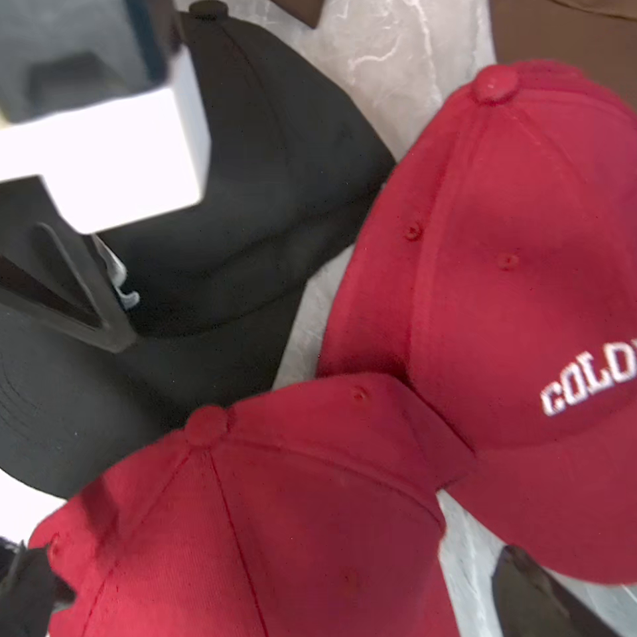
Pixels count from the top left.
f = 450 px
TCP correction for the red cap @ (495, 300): Right: 4 inches, up: 0 inches.
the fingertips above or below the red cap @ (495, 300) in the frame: Below.
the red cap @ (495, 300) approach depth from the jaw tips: 4 inches.
